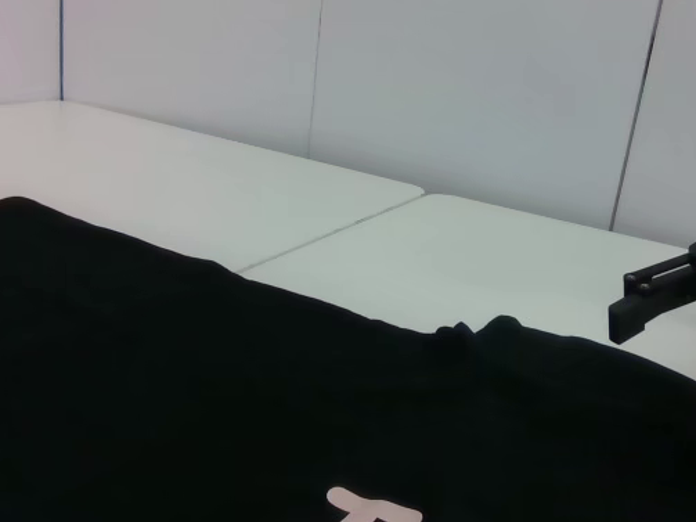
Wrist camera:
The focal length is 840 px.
1. How far is the shirt at (143, 393) from where the picture was taken? Roughly is fine.
454 millimetres
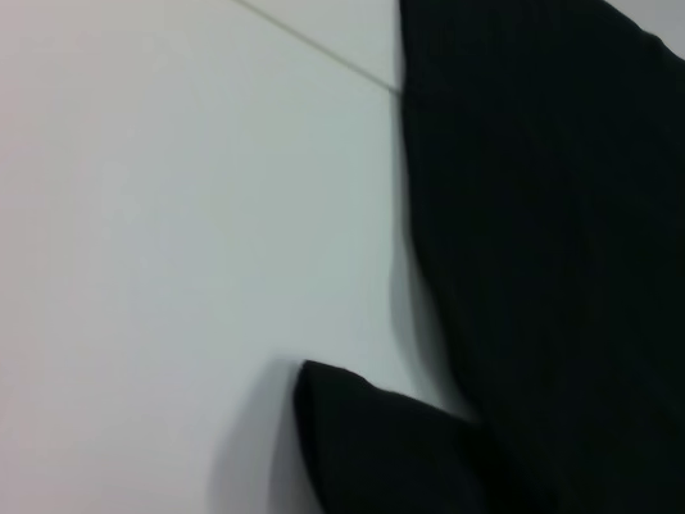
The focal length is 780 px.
2. How far is the sleeve at (388, 462) from where the picture was taken? Roughly is fine.
232 millimetres
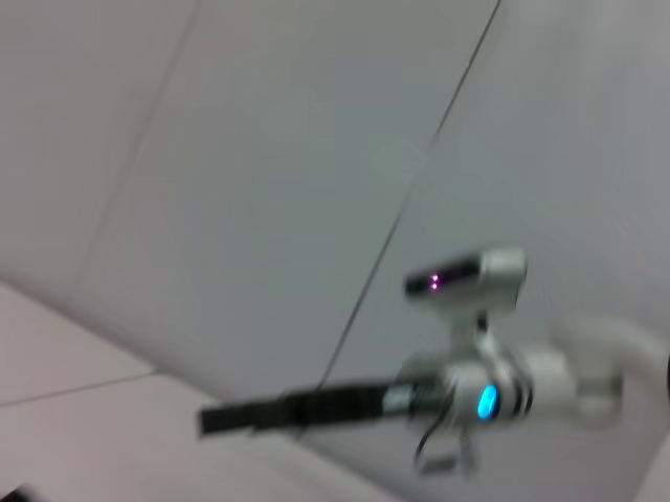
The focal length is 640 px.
3. How far is point (657, 89) from where the picture was taken? Roughly is fine.
776 millimetres
